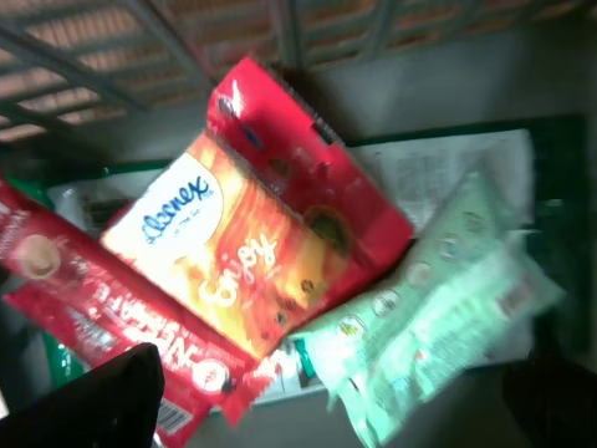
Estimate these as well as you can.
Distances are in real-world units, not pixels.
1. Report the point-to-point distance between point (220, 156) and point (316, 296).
64 mm.
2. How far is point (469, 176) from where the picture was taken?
189 mm.
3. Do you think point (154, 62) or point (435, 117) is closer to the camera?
Point (154, 62).
